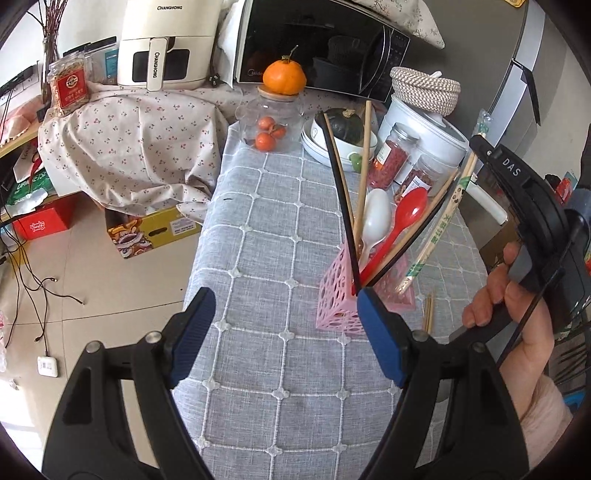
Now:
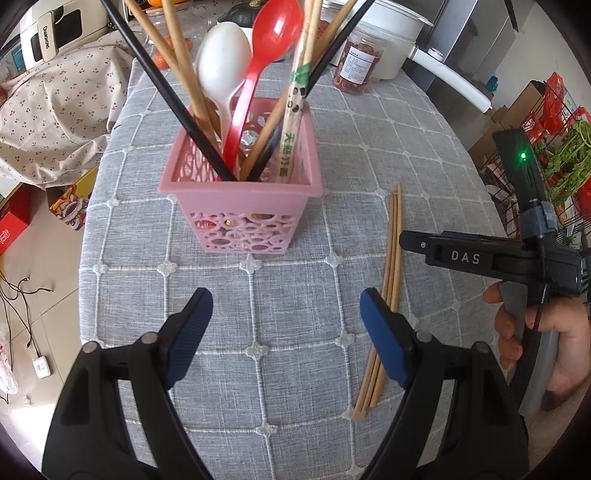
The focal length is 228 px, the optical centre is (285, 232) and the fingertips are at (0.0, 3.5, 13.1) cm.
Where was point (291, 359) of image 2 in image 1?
[361, 400]
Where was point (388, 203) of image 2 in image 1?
[425, 304]
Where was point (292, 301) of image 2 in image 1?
[365, 364]
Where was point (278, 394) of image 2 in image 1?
[351, 423]
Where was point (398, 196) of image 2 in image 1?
[431, 299]
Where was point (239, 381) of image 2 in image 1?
[328, 414]
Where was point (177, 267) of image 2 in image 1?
[294, 335]
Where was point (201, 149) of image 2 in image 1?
[353, 272]
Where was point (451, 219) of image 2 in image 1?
[463, 315]
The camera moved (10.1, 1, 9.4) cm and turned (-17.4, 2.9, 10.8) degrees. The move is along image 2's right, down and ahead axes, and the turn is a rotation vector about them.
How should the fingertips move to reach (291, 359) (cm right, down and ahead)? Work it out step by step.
Match in image 1: (361, 400)
Lens distortion: too large to triangulate
Depth ≈ 15.5 cm
Right of the camera ≈ 0.5 cm
Down from the camera ≈ 9.8 cm
Offset = (right, down, depth) − fingertips = (0.5, 9.8, 15.5) − (0.0, 3.5, 13.1) = (0.5, 6.3, 2.4) cm
Between the fingers? no
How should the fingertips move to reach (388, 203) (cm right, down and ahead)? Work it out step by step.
Match in image 1: (425, 304)
Lens distortion: too large to triangulate
Depth ≈ 23.1 cm
Right of the camera ≈ 11.4 cm
Down from the camera ≈ -3.2 cm
Offset = (right, down, depth) − fingertips = (11.4, -3.2, 23.1) − (0.0, 3.5, 13.1) = (11.4, -6.7, 10.0) cm
Between the fingers? no
